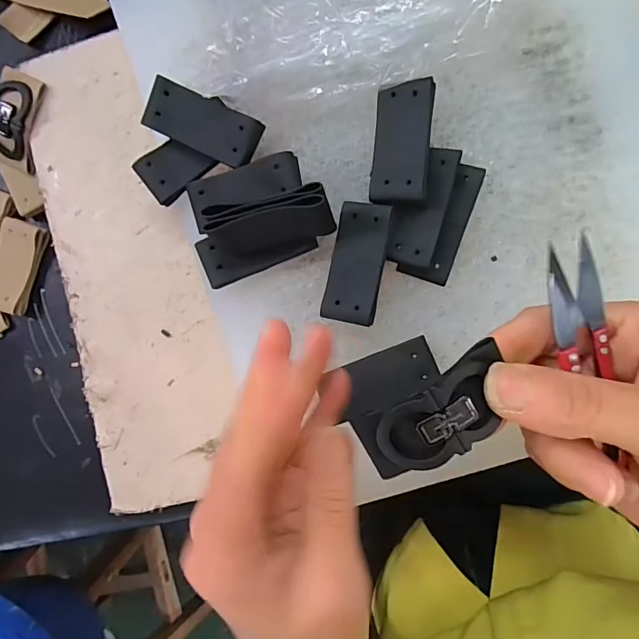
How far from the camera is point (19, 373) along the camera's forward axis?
0.310 m

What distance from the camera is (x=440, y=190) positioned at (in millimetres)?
219

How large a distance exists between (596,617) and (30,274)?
393mm

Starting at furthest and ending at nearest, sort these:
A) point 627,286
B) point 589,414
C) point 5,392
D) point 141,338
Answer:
point 5,392
point 141,338
point 627,286
point 589,414

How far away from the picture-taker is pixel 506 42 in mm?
224

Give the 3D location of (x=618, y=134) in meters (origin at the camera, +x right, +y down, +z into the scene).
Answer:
(0.148, -0.092, 0.217)

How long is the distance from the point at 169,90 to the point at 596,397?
237 mm

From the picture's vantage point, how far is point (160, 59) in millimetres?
247

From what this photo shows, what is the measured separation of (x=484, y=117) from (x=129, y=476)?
11.48 inches

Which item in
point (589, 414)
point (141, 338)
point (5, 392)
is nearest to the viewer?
point (589, 414)

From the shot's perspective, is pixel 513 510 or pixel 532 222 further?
pixel 513 510

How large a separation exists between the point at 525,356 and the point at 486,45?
16.8cm

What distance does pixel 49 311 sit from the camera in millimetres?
310

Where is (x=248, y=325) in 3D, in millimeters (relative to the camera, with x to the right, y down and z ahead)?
(-39, 3, 239)

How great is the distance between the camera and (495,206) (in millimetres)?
225

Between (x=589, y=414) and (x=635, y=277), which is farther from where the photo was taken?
(x=635, y=277)

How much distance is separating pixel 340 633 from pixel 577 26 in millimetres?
292

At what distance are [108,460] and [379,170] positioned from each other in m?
0.237

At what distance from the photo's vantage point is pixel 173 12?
24.2cm

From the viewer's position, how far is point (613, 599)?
233mm

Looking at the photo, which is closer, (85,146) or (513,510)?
(85,146)

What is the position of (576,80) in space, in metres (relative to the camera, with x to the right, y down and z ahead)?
(0.129, -0.120, 0.220)

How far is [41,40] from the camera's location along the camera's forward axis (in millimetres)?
312
